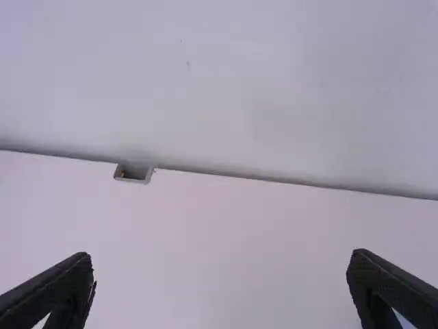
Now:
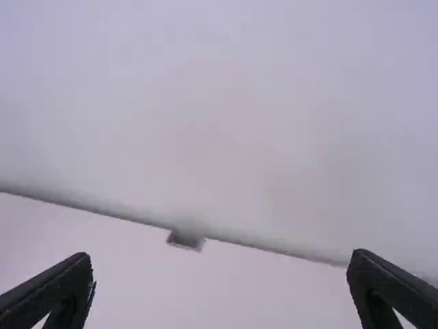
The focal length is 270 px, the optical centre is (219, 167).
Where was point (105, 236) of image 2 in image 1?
[47, 177]
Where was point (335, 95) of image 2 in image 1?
out of view
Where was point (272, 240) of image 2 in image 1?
[225, 165]
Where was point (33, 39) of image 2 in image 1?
out of view
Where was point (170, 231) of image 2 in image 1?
[116, 164]
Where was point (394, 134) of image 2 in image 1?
[341, 34]
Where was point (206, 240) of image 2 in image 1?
[155, 170]
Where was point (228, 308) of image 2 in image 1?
[178, 237]
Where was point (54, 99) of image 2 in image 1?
out of view
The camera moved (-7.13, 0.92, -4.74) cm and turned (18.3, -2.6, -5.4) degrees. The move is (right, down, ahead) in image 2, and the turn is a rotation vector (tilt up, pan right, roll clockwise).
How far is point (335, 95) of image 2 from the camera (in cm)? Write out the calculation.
Match in image 1: out of view, so can't triangulate
Estimated depth ≈ 28.9 cm
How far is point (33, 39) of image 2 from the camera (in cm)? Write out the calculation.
Match in image 1: out of view, so can't triangulate
Estimated depth ≈ 35.1 cm
